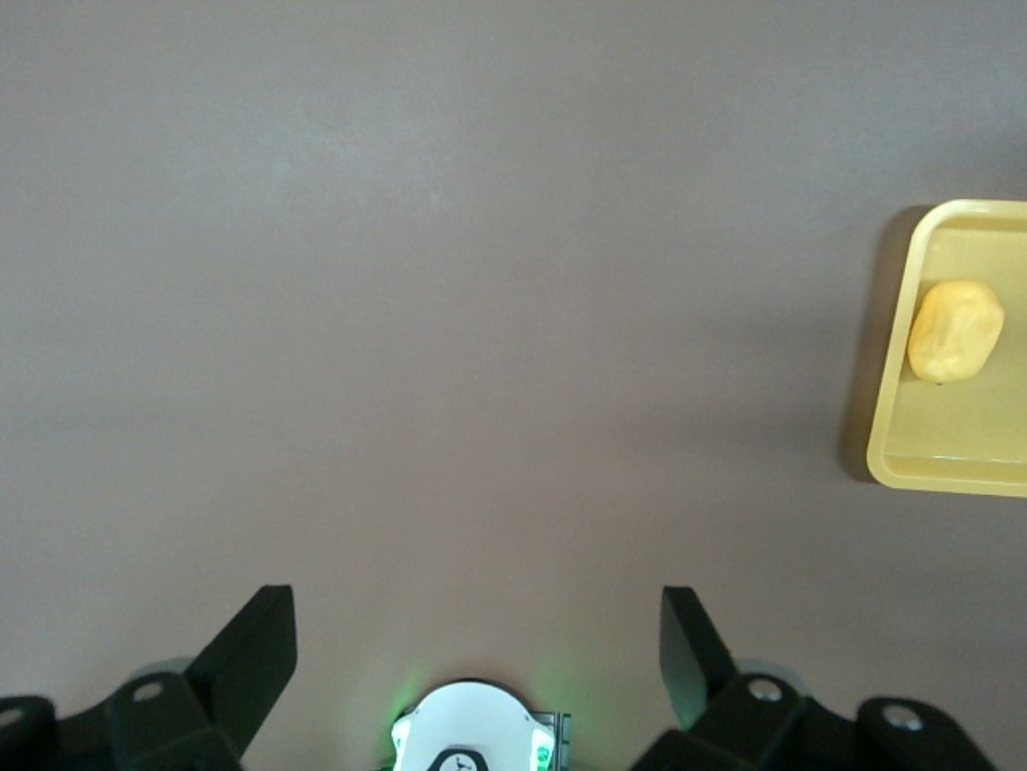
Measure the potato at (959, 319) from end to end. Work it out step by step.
Real size ≈ 9.0 cm
Edges: (938, 383), (972, 281)
Size in pixels = √((972 − 938)² + (383 − 281)²) = 108 px
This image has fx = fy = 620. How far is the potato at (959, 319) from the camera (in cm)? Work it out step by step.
Distance from the camera = focal length × real size ÷ size in pixels = 620 × 9.0 ÷ 108 = 51.7 cm
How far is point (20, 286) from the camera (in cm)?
63.2
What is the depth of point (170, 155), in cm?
58.6
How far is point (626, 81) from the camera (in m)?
0.54
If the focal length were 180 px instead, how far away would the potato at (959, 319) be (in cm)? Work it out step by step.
Distance from the camera = focal length × real size ÷ size in pixels = 180 × 9.0 ÷ 108 = 15.0 cm
